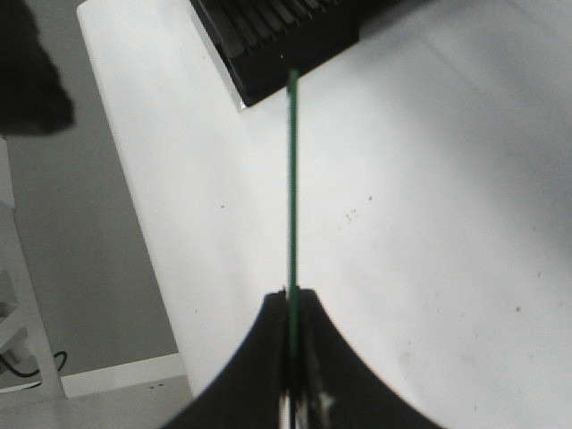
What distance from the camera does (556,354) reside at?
19.2 centimetres

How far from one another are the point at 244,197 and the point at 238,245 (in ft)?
0.11

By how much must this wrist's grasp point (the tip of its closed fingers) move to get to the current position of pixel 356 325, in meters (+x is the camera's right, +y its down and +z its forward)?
(0.034, 0.030, 0.109)

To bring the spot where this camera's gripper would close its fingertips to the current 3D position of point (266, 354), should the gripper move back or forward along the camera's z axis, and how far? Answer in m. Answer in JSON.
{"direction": "back", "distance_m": 0.034}

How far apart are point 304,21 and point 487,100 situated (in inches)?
4.96

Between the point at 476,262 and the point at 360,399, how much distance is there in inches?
6.85

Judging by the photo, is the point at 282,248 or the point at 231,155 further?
the point at 231,155

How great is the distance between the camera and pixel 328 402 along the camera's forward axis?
0.220 feet

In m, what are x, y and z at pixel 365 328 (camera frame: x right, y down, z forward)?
(0.042, 0.063, 0.223)

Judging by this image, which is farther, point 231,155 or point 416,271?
point 231,155

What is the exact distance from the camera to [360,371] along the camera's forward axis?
0.250 ft

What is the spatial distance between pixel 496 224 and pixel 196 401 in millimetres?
199

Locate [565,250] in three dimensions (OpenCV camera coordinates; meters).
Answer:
(0.133, 0.022, 0.210)

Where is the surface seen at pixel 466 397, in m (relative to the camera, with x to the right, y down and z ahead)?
(0.081, 0.085, 0.196)

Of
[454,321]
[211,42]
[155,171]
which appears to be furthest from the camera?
[211,42]

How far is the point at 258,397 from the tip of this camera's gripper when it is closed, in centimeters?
4.8

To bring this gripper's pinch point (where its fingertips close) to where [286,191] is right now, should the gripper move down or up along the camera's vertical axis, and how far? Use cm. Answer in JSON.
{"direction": "up", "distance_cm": 4.0}

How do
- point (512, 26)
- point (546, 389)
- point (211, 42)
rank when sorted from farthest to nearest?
point (211, 42) > point (512, 26) > point (546, 389)

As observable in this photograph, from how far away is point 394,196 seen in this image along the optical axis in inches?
9.88

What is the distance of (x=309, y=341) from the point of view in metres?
0.09

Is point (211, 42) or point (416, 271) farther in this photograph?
point (211, 42)

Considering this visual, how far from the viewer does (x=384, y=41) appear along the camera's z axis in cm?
30.7

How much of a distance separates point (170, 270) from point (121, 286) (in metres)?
0.84

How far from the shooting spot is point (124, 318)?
1.00 m

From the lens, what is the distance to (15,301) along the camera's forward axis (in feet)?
1.43

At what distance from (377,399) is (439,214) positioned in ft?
0.61

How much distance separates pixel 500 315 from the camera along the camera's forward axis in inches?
8.11
